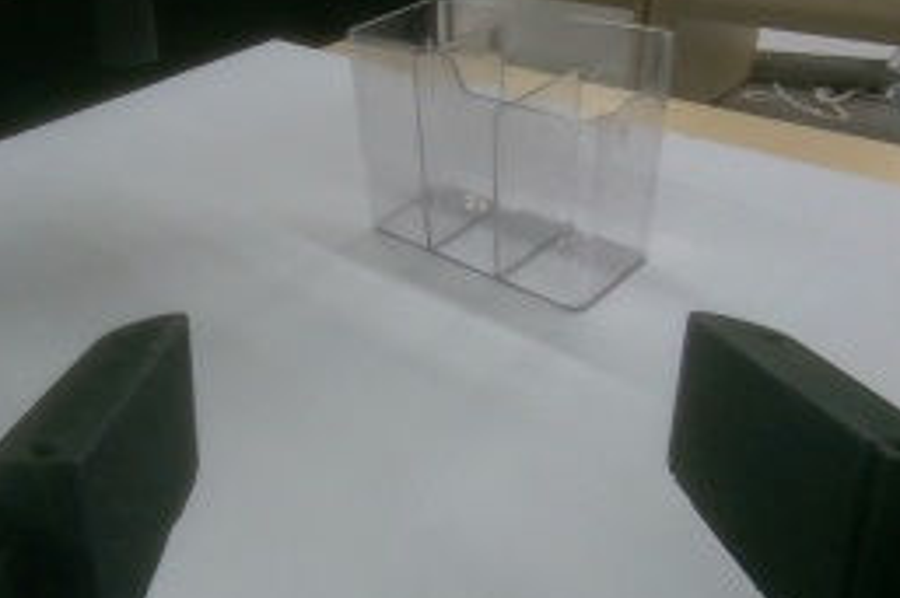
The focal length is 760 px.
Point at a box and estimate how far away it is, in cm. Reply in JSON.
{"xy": [509, 155], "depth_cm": 30.1}
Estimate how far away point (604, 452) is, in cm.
25.7
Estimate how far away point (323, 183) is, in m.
0.44
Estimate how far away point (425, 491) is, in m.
0.25
